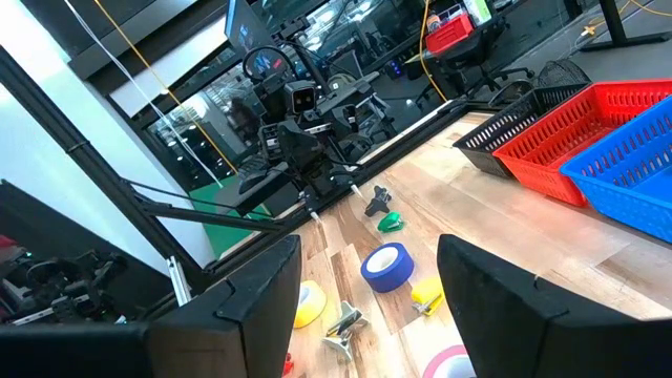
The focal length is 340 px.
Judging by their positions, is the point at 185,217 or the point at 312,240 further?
the point at 185,217

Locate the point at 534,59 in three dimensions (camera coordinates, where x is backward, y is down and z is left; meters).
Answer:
(-3.908, -1.504, -2.228)

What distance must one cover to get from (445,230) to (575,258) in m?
0.162

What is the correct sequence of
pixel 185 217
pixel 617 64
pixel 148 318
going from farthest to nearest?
pixel 617 64 → pixel 148 318 → pixel 185 217

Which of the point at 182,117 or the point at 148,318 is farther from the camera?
the point at 182,117

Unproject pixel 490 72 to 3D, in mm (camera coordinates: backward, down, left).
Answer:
(-3966, -1360, -1736)

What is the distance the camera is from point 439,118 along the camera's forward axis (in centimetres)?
81.2

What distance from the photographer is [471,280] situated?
0.274ft

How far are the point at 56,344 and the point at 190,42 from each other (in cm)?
421.7

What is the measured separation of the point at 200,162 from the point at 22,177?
1.465 metres

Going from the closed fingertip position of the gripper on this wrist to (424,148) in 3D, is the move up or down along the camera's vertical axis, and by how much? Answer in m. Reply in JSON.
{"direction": "up", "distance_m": 0.105}

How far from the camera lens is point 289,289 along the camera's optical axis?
88mm

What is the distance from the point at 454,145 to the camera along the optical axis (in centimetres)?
52.0

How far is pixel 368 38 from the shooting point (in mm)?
4030

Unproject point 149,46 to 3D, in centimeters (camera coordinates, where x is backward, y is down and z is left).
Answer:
(-343.2, -145.0, 196.8)

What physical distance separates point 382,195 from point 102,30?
3.798m

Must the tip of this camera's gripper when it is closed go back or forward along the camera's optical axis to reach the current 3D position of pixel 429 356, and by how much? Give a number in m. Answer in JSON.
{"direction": "forward", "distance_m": 0.189}

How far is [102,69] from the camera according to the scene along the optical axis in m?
3.232

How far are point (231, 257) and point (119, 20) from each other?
11.672 ft

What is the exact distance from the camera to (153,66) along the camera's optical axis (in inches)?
136.13

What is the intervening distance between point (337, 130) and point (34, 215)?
2929 mm

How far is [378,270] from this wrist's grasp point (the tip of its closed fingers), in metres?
0.309

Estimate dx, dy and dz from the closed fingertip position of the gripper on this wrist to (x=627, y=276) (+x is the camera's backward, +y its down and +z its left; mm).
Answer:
(-147, 48, -206)

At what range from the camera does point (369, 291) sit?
428 mm

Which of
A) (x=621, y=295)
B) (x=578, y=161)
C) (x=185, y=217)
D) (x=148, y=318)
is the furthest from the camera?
(x=148, y=318)

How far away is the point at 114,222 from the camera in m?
2.979

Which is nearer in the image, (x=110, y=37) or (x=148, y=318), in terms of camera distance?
(x=148, y=318)
